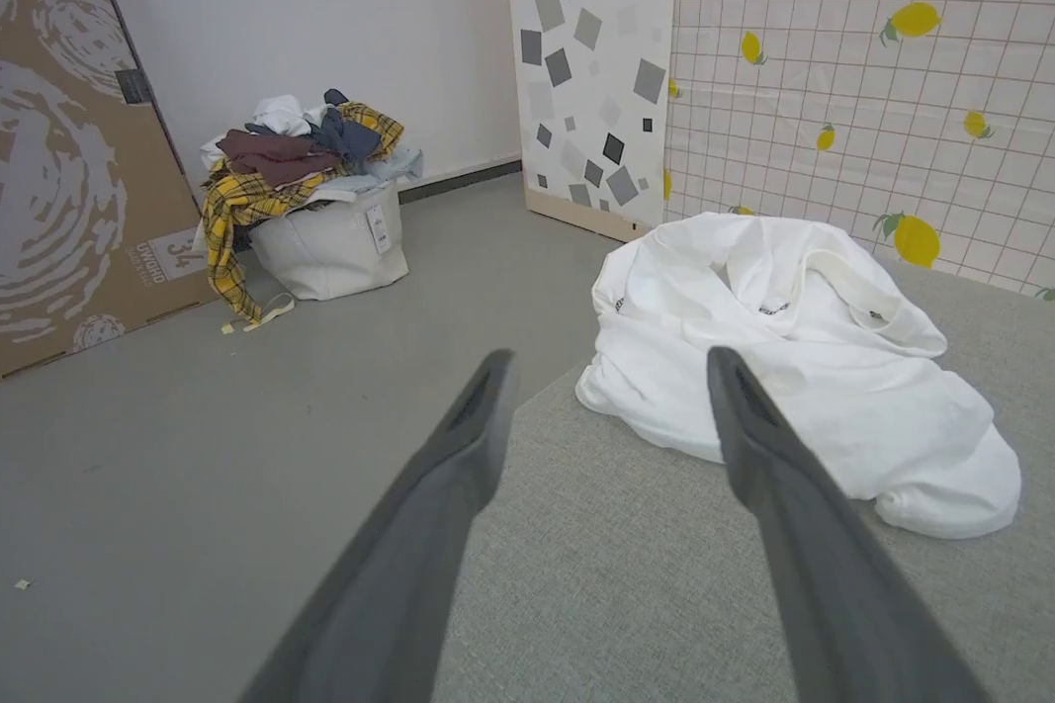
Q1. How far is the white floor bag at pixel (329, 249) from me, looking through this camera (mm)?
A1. Estimated at 1139 mm.

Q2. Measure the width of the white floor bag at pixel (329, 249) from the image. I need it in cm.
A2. 22.1 cm wide.

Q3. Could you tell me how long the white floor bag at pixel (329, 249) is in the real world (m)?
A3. Maybe 0.328 m.

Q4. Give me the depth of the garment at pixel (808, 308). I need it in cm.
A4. Somewhere near 34.6 cm.

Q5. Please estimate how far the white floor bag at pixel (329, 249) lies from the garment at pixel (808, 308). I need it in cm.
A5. 111.5 cm

